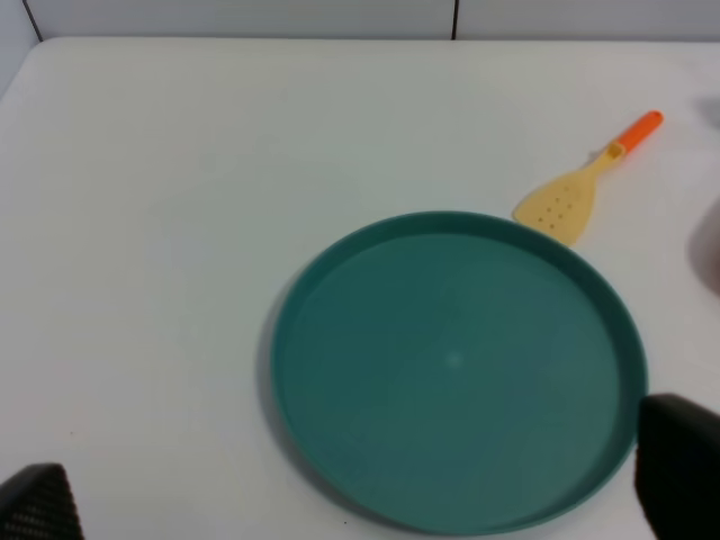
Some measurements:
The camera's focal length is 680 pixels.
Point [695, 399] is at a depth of 0.41 metres.
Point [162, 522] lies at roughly 0.36 metres from the camera.
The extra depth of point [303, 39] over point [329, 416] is 0.28 metres.
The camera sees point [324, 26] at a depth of 0.68 metres.
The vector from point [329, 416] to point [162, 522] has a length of 0.10 metres.
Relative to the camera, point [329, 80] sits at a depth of 0.63 metres.
